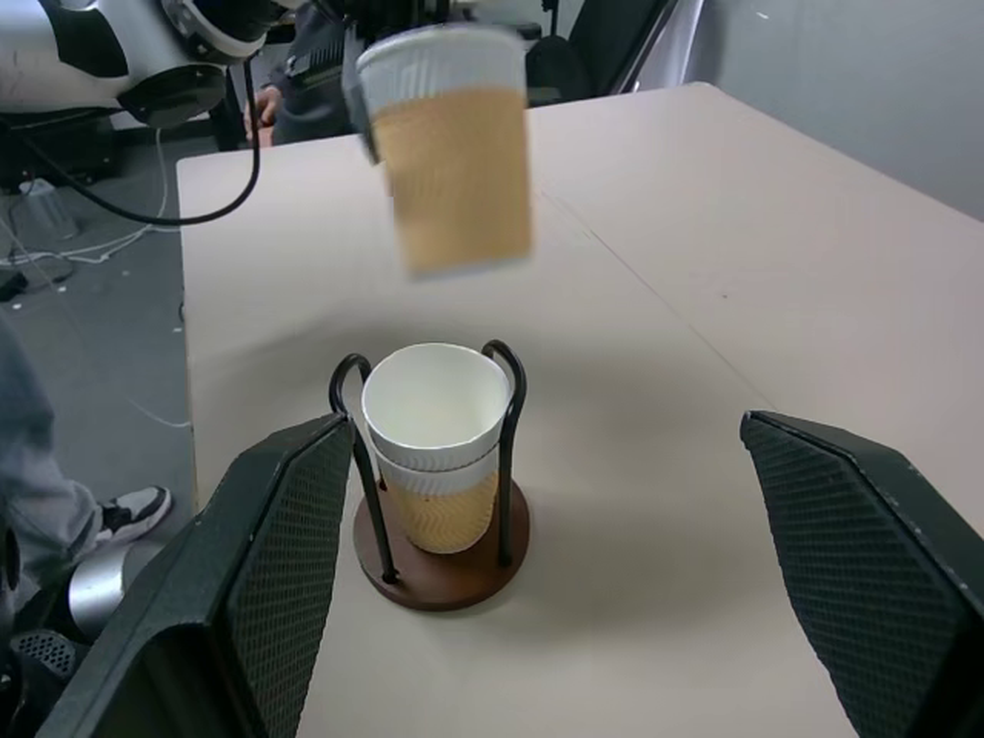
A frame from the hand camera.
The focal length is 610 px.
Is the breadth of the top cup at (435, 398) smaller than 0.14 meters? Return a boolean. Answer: true
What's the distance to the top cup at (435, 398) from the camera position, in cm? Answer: 30.0 centimeters
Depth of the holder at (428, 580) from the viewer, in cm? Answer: 33.2 centimeters
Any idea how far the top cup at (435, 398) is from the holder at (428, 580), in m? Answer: 0.106 meters
